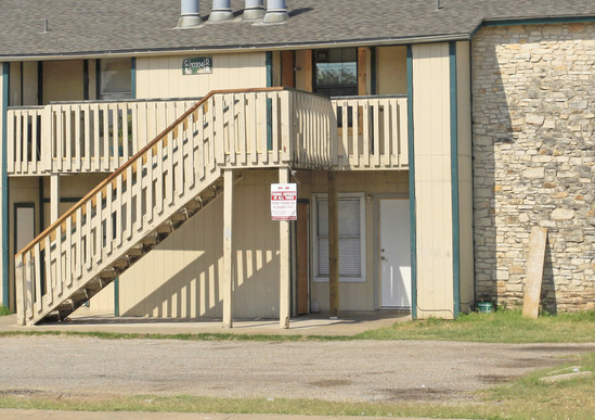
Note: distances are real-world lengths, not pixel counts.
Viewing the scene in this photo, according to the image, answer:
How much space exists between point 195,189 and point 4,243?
213 inches

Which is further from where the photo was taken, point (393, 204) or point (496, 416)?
point (393, 204)

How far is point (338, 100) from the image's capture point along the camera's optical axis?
23249 mm

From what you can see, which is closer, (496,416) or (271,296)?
(496,416)

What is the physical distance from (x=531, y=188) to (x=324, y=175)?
3996 millimetres

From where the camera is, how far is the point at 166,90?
971 inches

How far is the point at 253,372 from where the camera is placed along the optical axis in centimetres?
1606

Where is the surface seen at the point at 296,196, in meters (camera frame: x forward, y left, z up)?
(21.59, 0.02, 0.22)

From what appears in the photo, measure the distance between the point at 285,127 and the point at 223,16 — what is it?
5.43 m

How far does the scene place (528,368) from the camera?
1583cm

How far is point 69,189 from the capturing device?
25.8 meters

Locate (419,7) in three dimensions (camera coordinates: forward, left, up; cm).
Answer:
(2459, -237, 392)

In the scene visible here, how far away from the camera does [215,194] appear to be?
2252 cm

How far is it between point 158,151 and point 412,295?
5.14m

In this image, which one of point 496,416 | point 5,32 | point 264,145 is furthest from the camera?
point 5,32

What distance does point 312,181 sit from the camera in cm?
2466

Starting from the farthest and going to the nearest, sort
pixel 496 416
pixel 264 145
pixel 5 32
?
pixel 5 32 → pixel 264 145 → pixel 496 416

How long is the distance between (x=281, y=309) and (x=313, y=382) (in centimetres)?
668

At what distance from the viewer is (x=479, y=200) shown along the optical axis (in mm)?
23564

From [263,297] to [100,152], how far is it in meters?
4.11

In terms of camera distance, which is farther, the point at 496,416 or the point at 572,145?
the point at 572,145

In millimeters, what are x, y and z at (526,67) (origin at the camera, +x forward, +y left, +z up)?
(23316, -4174, 2592)

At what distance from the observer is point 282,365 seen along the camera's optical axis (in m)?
16.8
